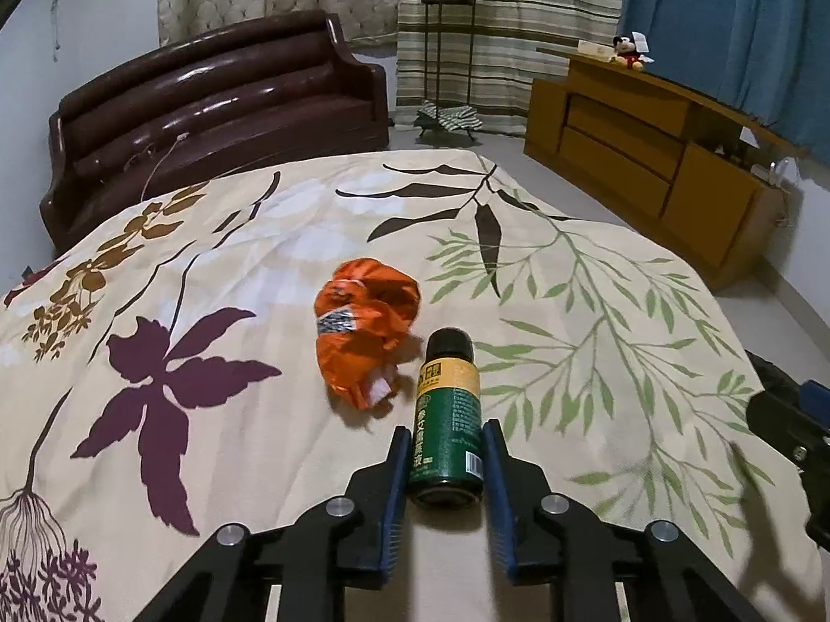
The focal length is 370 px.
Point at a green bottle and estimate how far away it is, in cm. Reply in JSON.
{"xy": [448, 423], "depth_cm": 11.3}
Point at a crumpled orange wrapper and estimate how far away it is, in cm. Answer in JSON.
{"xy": [367, 331], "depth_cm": 12.8}
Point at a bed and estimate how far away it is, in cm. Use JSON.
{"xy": [560, 233], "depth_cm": 23.5}
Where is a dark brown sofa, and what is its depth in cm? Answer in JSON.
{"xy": [221, 102], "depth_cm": 139.1}
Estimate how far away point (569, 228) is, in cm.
24.1
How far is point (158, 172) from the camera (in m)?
1.10
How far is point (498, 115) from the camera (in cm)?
199.7
